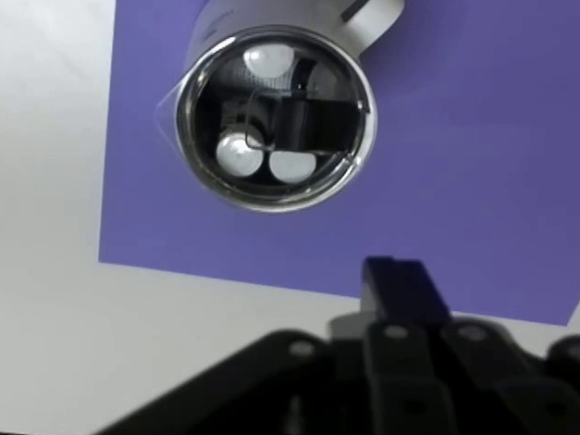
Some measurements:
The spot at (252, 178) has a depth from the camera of 30.9 centimeters.
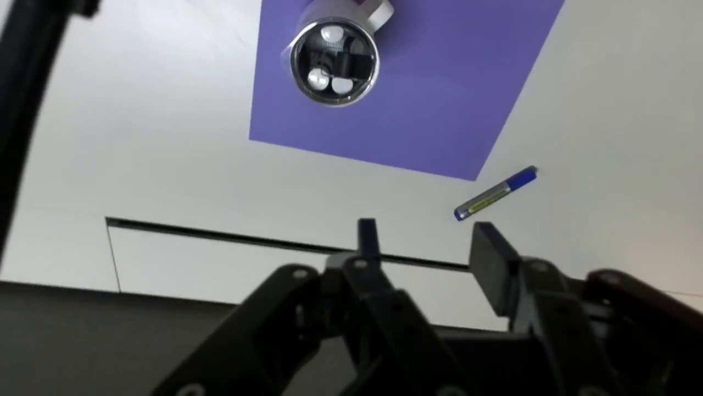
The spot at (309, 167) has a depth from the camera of 56.8 centimeters.
